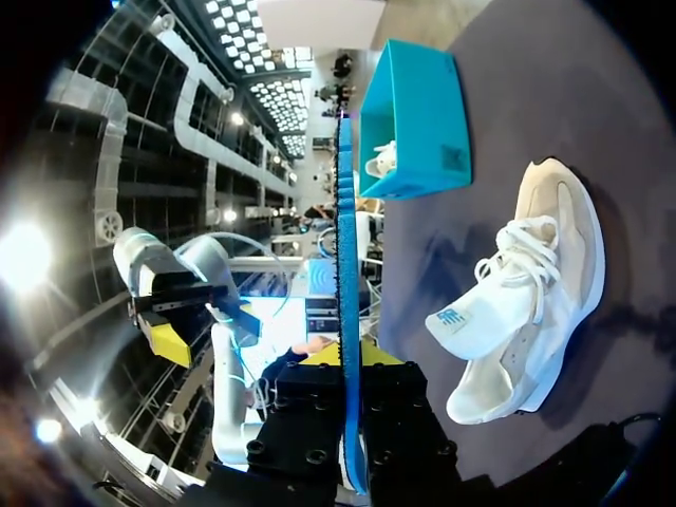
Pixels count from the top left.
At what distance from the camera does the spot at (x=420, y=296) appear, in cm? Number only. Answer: 56.3
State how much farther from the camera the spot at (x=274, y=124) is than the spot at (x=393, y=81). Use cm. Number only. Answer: 640.6
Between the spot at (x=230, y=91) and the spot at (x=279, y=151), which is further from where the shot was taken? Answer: spot at (x=279, y=151)
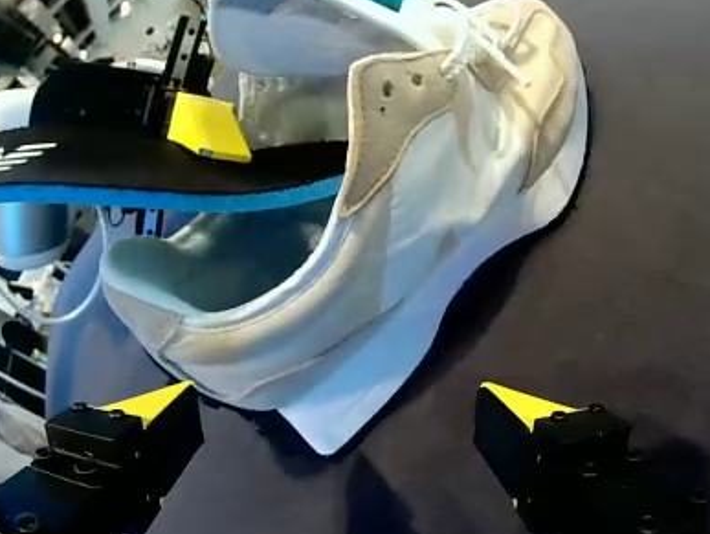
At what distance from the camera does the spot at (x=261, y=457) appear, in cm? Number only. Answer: 19.1
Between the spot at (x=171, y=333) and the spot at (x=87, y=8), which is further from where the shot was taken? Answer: spot at (x=87, y=8)
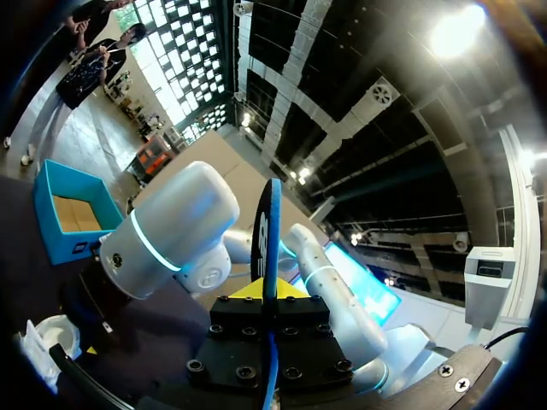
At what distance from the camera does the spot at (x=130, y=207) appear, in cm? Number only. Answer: 216.4
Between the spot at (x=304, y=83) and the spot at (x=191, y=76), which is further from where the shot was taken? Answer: spot at (x=191, y=76)
